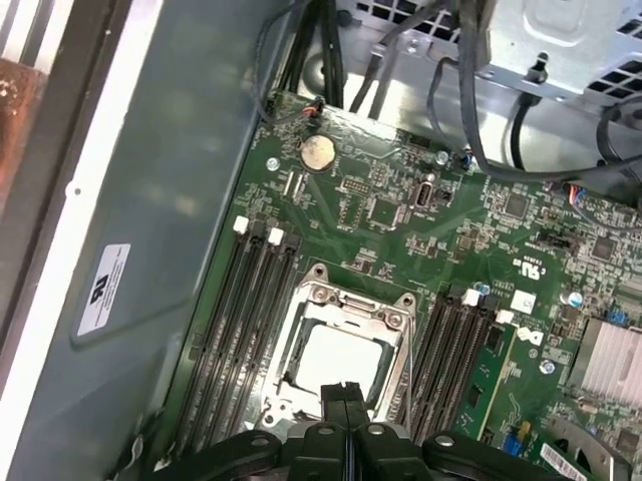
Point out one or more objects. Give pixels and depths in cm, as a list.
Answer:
- motherboard socket (346, 302): 23.1 cm

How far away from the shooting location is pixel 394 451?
0.315 ft

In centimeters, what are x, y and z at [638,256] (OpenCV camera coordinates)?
(19.2, 0.7, 23.7)

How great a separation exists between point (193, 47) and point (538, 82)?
133 mm

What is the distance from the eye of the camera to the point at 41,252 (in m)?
0.088

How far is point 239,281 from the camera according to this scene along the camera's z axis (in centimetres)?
23.7

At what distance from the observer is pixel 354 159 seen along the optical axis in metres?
0.237

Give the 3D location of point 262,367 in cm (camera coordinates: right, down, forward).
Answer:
(-3.4, 7.3, 23.7)

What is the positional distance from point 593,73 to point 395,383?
18.1 cm

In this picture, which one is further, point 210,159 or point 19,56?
point 19,56

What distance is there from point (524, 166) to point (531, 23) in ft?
0.333

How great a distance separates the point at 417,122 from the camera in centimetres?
25.1

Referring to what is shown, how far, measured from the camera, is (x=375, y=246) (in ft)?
0.779

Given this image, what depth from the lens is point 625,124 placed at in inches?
9.88

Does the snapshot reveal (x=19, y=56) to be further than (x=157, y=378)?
Yes

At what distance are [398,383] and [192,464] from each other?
0.166 meters

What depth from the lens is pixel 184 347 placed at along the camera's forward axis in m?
0.238

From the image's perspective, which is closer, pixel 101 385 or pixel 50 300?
pixel 50 300
